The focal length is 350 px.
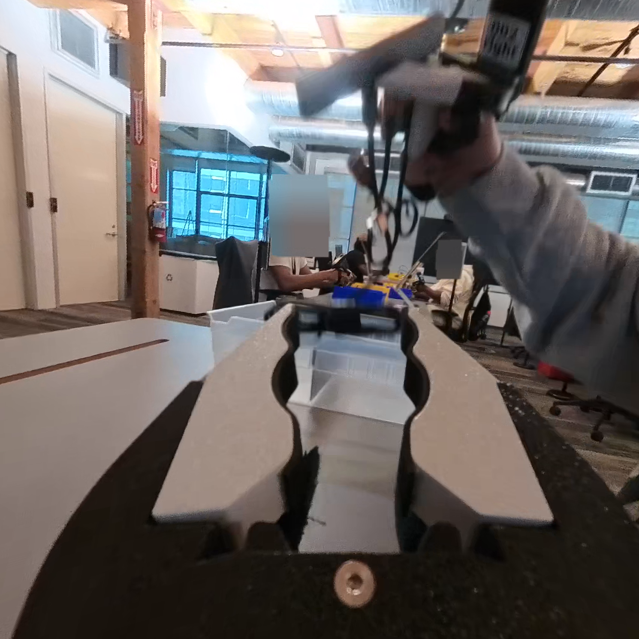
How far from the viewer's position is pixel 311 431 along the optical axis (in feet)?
1.233

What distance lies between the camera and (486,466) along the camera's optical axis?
6.6 cm

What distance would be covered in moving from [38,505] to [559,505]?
0.306 metres

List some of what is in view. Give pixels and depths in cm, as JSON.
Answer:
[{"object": "silver hex screw", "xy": [354, 583], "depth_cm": 4.9}, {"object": "light grey fleece sleeve", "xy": [585, 288], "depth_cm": 33.5}]

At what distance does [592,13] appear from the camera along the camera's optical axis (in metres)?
2.110

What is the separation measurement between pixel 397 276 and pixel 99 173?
3.823 metres

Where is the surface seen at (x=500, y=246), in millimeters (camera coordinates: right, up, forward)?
(192, 73, 350)

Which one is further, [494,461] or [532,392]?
[532,392]

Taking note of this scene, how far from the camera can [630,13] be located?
205.1cm

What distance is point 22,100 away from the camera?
12.336 ft

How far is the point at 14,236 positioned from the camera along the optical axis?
3851 millimetres

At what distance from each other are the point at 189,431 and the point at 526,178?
364 millimetres

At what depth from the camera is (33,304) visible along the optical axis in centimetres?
402.1

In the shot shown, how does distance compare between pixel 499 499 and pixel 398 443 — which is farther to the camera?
pixel 398 443

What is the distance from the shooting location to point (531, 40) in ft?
0.906

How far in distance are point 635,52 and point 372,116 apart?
5.178 metres

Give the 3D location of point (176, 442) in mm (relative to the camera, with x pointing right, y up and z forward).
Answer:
(-30, -27, 76)
